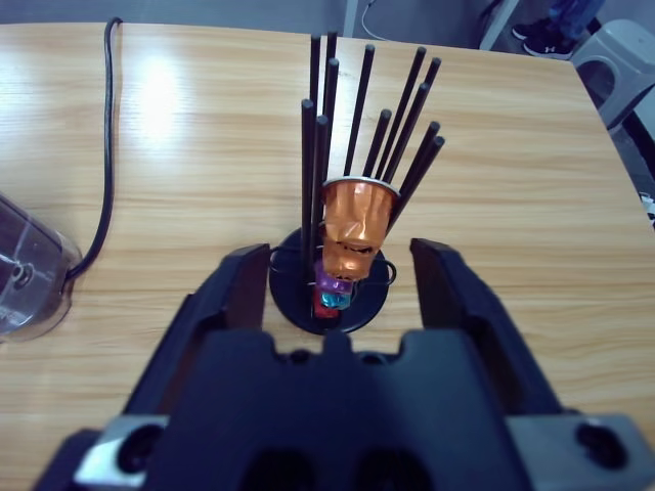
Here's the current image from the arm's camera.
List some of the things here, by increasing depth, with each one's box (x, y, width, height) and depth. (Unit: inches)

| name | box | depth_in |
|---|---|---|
| copper coffee capsule | [323, 177, 76, 103] | 4.9 |
| purple coffee capsule | [315, 260, 38, 36] | 7.0 |
| clear plastic container | [0, 194, 81, 149] | 8.3 |
| black capsule holder | [269, 229, 127, 107] | 10.4 |
| white plastic stool | [571, 19, 84, 110] | 41.8 |
| black shoe | [523, 33, 50, 27] | 66.9 |
| black shoe | [512, 18, 39, 23] | 68.0 |

